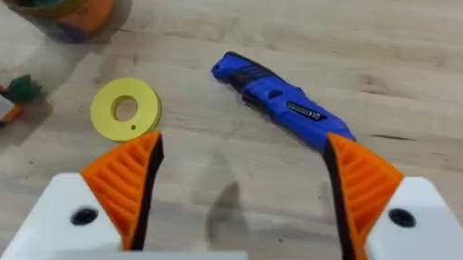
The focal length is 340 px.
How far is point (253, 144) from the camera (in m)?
0.45
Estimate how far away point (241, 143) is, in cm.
44.5
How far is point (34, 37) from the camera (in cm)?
49.7
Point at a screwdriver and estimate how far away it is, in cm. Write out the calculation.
Position in the image: (281, 104)
Endpoints: (271, 120), (296, 86)
Apparent size = sqrt((296 - 271)^2 + (120 - 86)^2) = 42 px
Actual size ≈ 5.4 cm
Distance from the camera = focal length * actual size / apparent size = 340 * 5.4 / 42 = 43.7 cm
